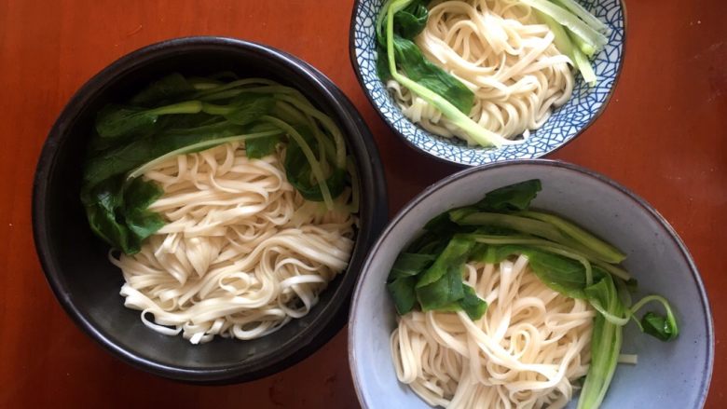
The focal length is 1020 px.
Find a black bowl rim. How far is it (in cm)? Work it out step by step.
Position in the image: (345, 285)
Opposite edges: (51, 129), (353, 282)
Size in pixels = √((353 − 51)² + (282 − 129)²) = 339 px
Real size ≈ 17.9 cm
Distance = focal length × real size / size in pixels = 1020 × 17.9 / 339 = 53.9 cm
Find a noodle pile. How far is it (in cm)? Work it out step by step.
Position in the image: (234, 247)
Opposite edges: (126, 280), (349, 211)
Size in pixels = √((349 − 126)² + (280 − 211)²) = 233 px
Real size ≈ 13.5 cm
Distance = focal length × real size / size in pixels = 1020 × 13.5 / 233 = 59.1 cm
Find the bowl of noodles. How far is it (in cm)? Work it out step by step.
Position in the image: (209, 208)
Opposite edges: (49, 283), (368, 132)
Size in pixels = √((368 − 49)² + (283 − 132)²) = 353 px
Real size ≈ 20.1 cm
Distance = focal length × real size / size in pixels = 1020 × 20.1 / 353 = 58.1 cm
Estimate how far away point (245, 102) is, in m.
0.583
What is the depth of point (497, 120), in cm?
59.4
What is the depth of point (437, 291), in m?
0.548
